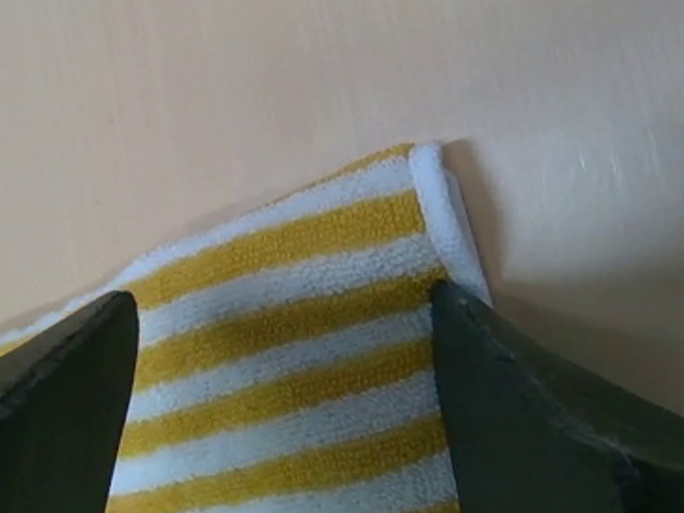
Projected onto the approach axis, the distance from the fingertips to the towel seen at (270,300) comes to 0.9 cm.
